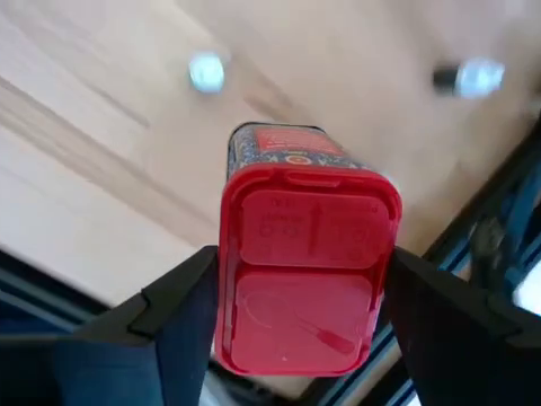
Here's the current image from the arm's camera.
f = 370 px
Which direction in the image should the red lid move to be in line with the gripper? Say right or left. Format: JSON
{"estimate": "right"}
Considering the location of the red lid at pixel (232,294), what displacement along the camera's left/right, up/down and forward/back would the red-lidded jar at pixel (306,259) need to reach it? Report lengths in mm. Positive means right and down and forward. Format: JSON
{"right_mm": -20, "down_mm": 10, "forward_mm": 2}
